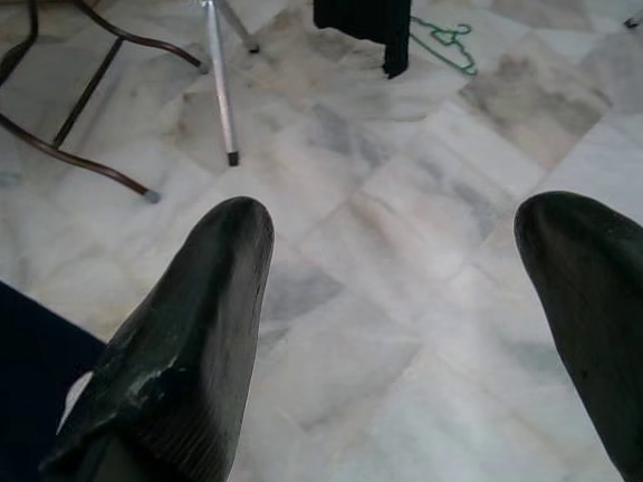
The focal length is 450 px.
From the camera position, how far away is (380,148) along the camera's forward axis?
99.2cm

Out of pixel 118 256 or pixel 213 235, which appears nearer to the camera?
pixel 213 235

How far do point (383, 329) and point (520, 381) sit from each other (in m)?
0.234

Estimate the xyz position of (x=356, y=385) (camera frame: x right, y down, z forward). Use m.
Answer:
(0.058, 0.237, 0.740)

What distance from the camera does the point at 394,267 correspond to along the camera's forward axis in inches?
33.26

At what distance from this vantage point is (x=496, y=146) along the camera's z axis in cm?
97.1

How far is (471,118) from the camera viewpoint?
3.346 ft

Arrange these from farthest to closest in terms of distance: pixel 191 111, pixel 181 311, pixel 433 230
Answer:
pixel 191 111 > pixel 433 230 > pixel 181 311

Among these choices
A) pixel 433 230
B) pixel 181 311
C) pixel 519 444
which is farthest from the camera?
pixel 433 230

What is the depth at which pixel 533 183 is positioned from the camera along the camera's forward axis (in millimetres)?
912

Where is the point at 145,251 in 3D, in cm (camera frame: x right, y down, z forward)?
(-34.7, 2.1, 89.0)

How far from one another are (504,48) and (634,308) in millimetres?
1271

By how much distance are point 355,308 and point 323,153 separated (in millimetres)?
372

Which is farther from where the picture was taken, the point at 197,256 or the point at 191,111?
the point at 191,111

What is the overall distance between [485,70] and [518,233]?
3.772 feet

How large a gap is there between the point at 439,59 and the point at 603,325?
47.31 inches

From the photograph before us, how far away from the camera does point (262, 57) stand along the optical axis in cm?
120.2

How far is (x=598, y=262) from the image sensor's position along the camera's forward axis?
72 mm

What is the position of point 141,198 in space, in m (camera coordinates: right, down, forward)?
(-0.386, -0.092, 0.963)

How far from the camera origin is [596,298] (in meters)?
0.073

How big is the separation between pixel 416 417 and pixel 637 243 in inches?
27.97

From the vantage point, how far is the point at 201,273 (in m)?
0.066

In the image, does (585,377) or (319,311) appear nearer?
(585,377)
